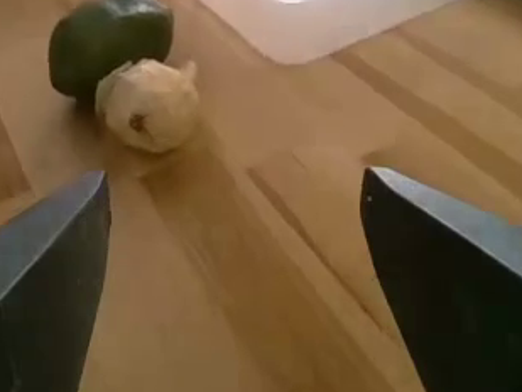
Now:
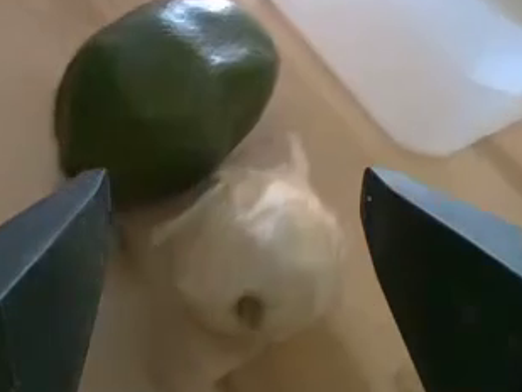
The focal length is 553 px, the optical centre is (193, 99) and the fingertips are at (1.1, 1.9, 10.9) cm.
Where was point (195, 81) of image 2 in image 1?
[112, 27]
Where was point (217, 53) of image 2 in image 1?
[125, 12]
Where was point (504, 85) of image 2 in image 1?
out of view
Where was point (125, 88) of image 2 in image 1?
[78, 39]
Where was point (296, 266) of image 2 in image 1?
[152, 91]
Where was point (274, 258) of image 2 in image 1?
[138, 87]
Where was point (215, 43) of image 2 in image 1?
[123, 7]
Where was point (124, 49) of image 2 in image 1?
[73, 19]
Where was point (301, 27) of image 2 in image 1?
[215, 11]
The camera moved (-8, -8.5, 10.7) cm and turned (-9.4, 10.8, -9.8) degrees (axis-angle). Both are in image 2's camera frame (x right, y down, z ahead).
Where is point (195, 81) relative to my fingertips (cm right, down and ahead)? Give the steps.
In image 1: (112, 27)
Lens distortion: small
With the camera's turn undone = (112, 27) rotated by (9.4, -10.8, 9.8) degrees = (19, -97)
Shift in y = -97 - 81 = -178 px
Pixels from centre = -97 - 99 = -196 px
Depth = (focal length * move down - pixels from centre * move ahead) / shift = (553 * (-8.5) - (-196) * 10.7) / (-178) = (-4700.5 - (-2097.2)) / (-178) = -2603.3 / (-178) = 14.6 cm
Right of the camera = (x - centre x) * depth / focal length = (195 - 193) * 14.6 / 553 = 0.1 cm
Down from the camera = (y - centre y) * depth / focal length = (81 - 99) * 14.6 / 553 = -0.5 cm
Offset = (right, down, depth) - fingertips = (0.1, -0.5, 14.6) - (1.1, 1.9, 10.9) = (-1.0, -2.4, 3.7) cm
Between the fingers? no
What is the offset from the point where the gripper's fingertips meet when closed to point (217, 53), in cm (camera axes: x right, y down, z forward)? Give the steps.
In image 1: (125, 12)
Lens distortion: small
With the camera's turn undone = (125, 12) rotated by (9.4, -10.8, 9.8) degrees = (36, -111)
Shift in x = 36 - 217 = -181 px
Pixels from centre = 36 - 193 = -157 px
Depth = (focal length * move right - pixels from centre * move ahead) / shift = (553 * (-8) - (-157) * 10.7) / (-181) = (-4424 - (-1679.9)) / (-181) = -2744.1 / (-181) = 15.2 cm
Right of the camera = (x - centre x) * depth / focal length = (217 - 193) * 15.2 / 553 = 0.7 cm
Down from the camera = (y - centre y) * depth / focal length = (53 - 99) * 15.2 / 553 = -1.3 cm
Offset = (right, down, depth) - fingertips = (0.7, -1.3, 15.2) - (1.1, 1.9, 10.9) = (-0.4, -3.2, 4.3) cm
Between the fingers? no
